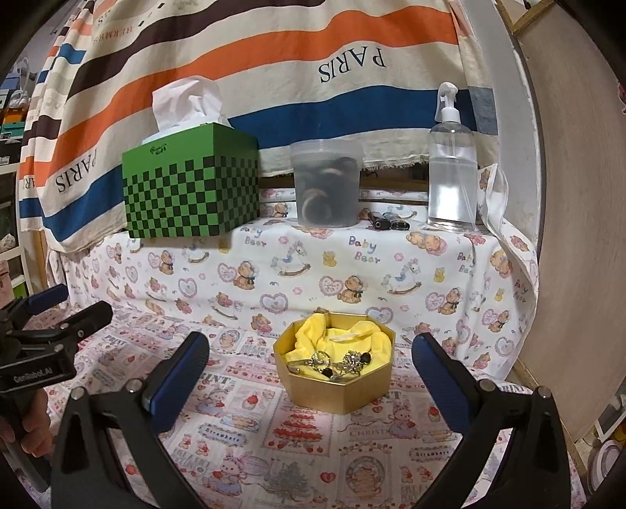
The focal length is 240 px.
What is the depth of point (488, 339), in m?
0.267
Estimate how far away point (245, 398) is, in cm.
19.9
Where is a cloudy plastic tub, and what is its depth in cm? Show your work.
Location: (327, 184)
Endpoints: (294, 183), (359, 183)
Apparent size = 359 − 294 = 65 px
True size ≈ 7.9 cm
Depth = focal length × true size / apparent size = 240 × 7.9 / 65 = 29.2 cm
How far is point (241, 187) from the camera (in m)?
0.302
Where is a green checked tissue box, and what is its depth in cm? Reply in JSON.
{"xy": [192, 188], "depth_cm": 24.3}
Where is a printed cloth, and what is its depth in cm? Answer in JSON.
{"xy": [243, 431], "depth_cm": 16.0}
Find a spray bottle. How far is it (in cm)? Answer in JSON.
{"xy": [452, 168], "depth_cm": 25.6}
